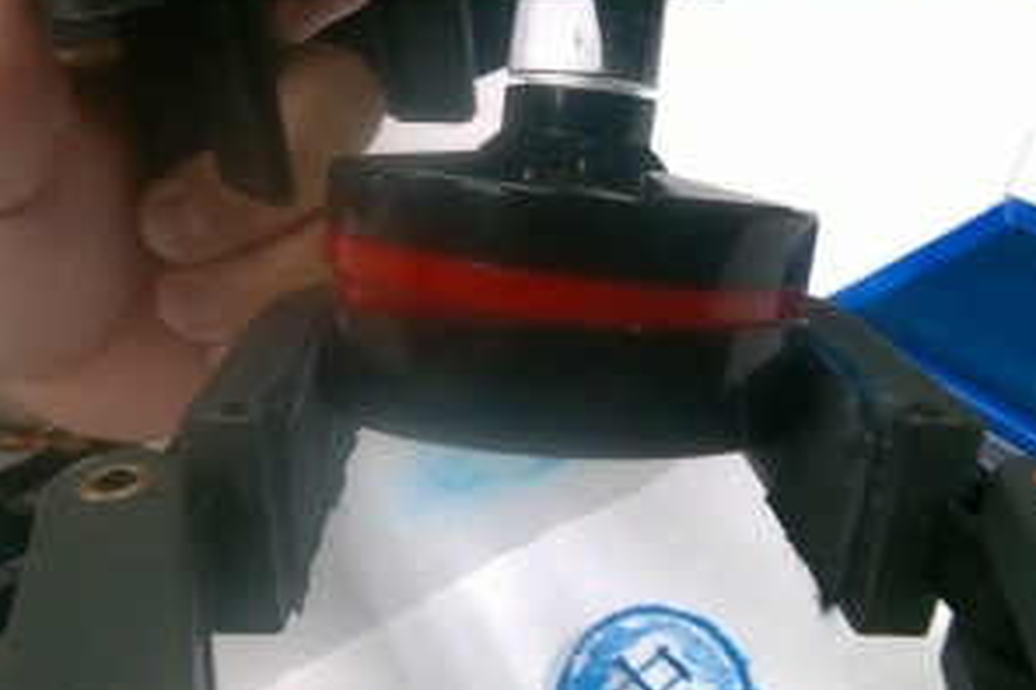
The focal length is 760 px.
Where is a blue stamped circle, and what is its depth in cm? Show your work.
Position in the image: (652, 677)
Edge pixels: (565, 672), (747, 672)
Apparent size = 747 − 565 = 182 px
Actual size ≈ 3.9 cm
Distance from the camera = focal length × actual size / apparent size = 760 × 3.9 / 182 = 16.3 cm
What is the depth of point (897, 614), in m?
0.075
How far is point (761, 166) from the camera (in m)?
0.322
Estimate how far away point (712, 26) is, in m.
0.471
